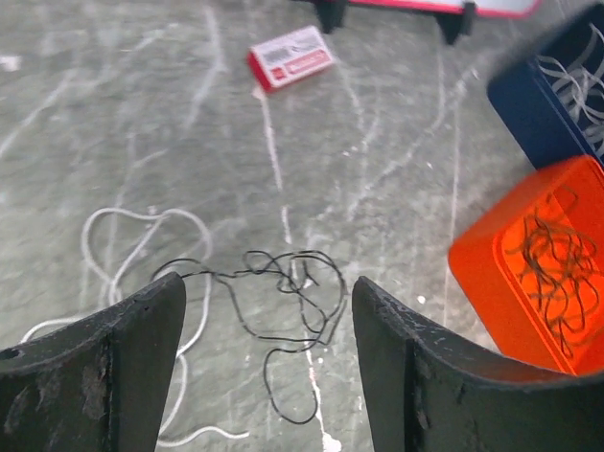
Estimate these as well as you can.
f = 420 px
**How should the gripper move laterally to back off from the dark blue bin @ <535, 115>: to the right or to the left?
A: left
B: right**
A

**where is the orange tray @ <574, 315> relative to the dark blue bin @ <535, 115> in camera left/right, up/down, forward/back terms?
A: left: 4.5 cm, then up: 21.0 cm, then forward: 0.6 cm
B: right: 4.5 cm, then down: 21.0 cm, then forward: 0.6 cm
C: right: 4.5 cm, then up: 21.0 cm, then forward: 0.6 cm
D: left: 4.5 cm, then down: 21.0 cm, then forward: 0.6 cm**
B

